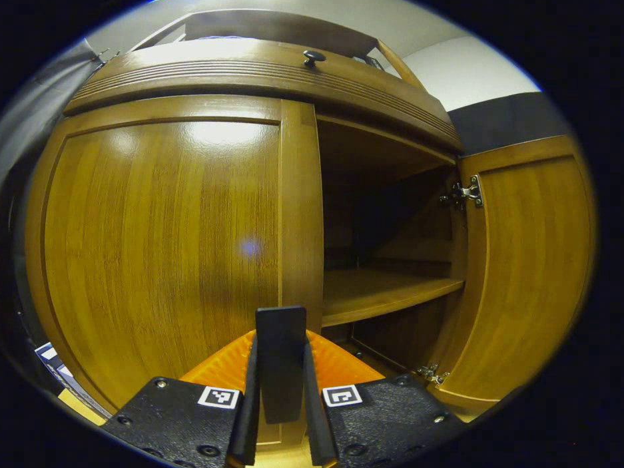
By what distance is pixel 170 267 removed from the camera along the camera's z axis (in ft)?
0.371

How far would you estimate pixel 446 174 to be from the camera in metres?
0.293

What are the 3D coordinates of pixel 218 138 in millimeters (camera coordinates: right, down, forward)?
(-66, -81, 130)

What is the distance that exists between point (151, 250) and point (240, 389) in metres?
0.108

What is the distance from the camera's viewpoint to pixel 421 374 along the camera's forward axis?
27.7 cm

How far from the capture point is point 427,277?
0.313 meters

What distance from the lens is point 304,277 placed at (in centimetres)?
14.9

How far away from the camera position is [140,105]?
9.8cm

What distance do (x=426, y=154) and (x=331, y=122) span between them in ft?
0.512

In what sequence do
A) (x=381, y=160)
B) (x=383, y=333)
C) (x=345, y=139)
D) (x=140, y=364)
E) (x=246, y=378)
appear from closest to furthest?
(x=246, y=378) < (x=140, y=364) < (x=345, y=139) < (x=381, y=160) < (x=383, y=333)

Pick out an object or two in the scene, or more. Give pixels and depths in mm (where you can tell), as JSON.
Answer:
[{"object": "handle", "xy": [280, 353], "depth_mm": 104}, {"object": "shelf", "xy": [379, 293]}]

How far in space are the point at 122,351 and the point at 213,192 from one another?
162 millimetres

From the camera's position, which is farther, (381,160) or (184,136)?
(381,160)

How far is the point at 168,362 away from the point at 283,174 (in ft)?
0.615

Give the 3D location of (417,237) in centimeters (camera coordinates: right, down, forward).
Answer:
(19.2, 0.7, 35.4)

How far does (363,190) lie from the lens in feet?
1.585

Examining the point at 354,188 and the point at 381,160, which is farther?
the point at 354,188

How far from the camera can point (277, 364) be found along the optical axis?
102 millimetres
